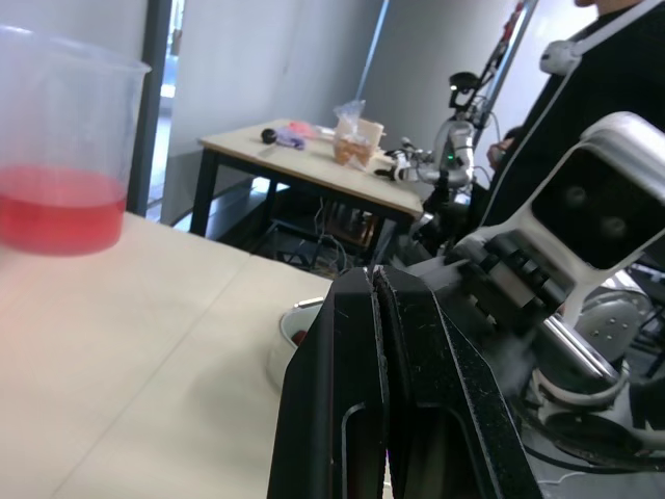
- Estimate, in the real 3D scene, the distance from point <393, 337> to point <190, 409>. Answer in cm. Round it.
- About 38 centimetres, straight-line.
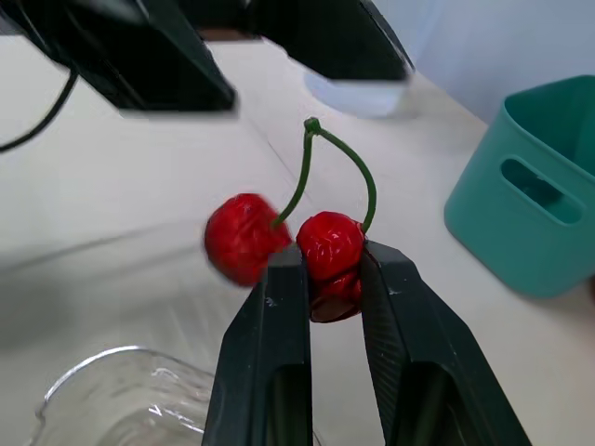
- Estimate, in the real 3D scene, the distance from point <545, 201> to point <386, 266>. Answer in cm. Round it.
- About 33 centimetres, straight-line.
